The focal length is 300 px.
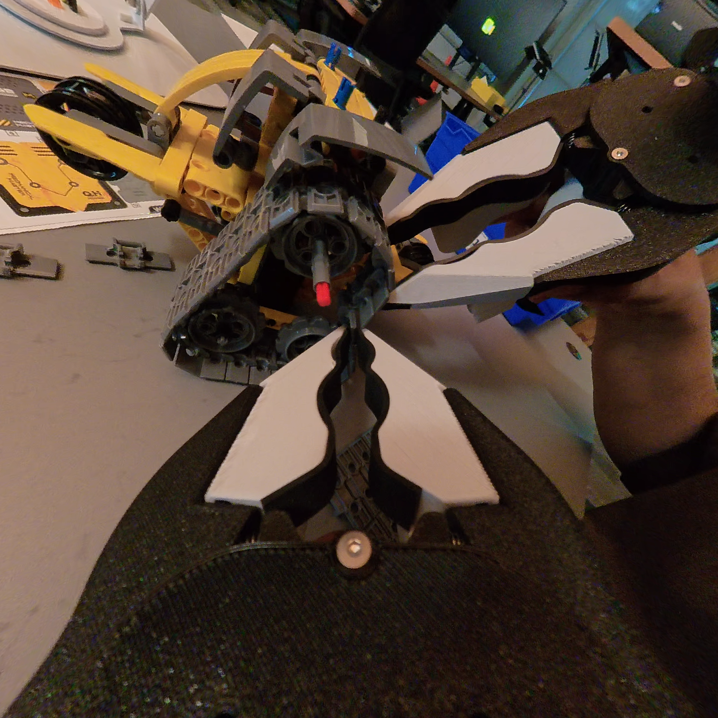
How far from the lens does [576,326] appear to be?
2016 millimetres

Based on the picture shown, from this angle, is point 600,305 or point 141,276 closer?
point 141,276

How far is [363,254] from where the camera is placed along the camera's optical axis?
119mm

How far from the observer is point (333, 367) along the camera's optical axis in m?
0.104

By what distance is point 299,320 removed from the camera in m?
0.144

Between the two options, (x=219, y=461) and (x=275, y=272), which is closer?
(x=219, y=461)

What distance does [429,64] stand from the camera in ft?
6.863

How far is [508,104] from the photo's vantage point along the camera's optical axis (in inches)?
192.46

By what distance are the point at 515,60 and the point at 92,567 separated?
21.766 ft

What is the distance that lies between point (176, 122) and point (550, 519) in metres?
0.182

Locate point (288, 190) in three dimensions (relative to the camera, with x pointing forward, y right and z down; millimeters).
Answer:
(99, -23, -55)

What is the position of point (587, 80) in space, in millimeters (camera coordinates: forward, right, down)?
(1286, 977, -1187)

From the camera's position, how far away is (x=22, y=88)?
0.191 m

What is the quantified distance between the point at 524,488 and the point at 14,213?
24.6 cm

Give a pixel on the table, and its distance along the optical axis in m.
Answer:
[77,388], 0.128 m

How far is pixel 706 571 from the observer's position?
183 mm

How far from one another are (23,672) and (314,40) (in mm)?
256

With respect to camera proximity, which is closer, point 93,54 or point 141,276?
point 141,276
